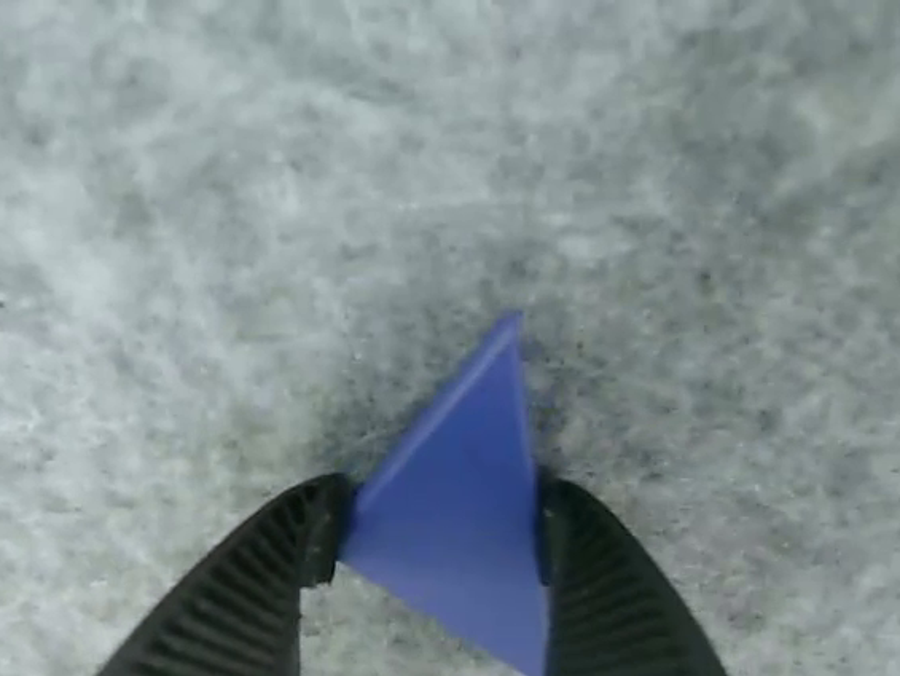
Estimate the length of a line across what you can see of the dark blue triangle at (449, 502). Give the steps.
Actual size ≈ 2.9 cm
Endpoints: (351, 509), (536, 496)
Apparent size = √((536 - 351)² + (509 - 496)²) = 185 px
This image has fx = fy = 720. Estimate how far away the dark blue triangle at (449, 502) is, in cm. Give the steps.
Depth = focal length · actual size / apparent size = 720 · 2.9 / 185 = 11.3 cm
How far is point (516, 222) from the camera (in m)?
0.104
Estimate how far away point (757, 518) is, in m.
0.124
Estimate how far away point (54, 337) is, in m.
0.109
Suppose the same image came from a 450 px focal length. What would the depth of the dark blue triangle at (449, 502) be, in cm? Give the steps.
Depth = focal length · actual size / apparent size = 450 · 2.9 / 185 = 7.1 cm
